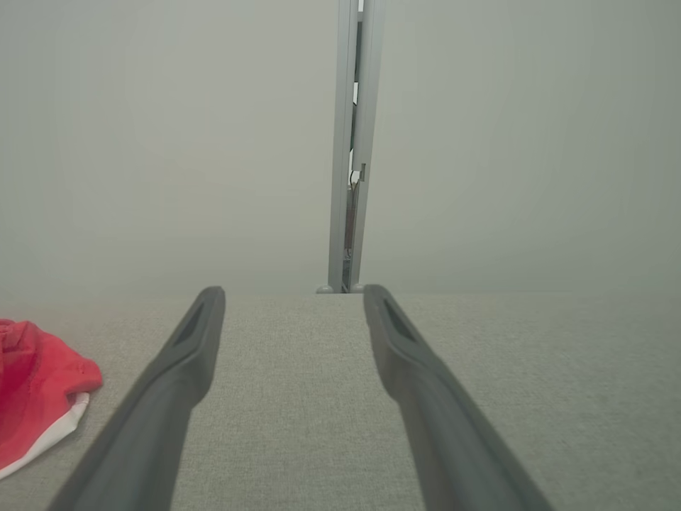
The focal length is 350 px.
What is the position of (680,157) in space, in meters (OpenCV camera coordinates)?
(0.655, -0.188, 0.723)

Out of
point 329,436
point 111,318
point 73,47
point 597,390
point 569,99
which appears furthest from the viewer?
point 569,99

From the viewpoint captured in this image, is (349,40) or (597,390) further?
(349,40)

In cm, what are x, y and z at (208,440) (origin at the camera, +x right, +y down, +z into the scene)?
(-9.0, 12.7, 22.4)

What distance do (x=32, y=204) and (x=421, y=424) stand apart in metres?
0.830

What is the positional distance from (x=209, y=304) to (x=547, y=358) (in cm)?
34.8

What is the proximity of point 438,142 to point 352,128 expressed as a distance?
161 millimetres

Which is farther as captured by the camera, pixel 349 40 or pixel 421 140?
pixel 421 140

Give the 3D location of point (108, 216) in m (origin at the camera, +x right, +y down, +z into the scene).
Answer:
(-0.453, -0.077, 0.637)

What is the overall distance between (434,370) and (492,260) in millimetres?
762

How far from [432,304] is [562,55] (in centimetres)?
52.0

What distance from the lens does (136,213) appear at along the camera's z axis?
64.2 centimetres

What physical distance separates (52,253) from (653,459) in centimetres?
91.3

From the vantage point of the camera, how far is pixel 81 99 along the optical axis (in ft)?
1.831

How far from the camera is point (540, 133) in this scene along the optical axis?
683 mm

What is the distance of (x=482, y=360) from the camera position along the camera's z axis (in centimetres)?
32.8

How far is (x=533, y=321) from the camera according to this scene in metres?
0.412

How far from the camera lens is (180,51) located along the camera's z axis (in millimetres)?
555

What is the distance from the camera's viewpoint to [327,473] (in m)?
0.210

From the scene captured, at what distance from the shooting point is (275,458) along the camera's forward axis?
0.711 feet

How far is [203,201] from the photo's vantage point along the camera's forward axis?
64.9cm

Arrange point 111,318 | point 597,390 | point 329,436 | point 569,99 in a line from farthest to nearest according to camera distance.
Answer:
point 569,99
point 111,318
point 597,390
point 329,436
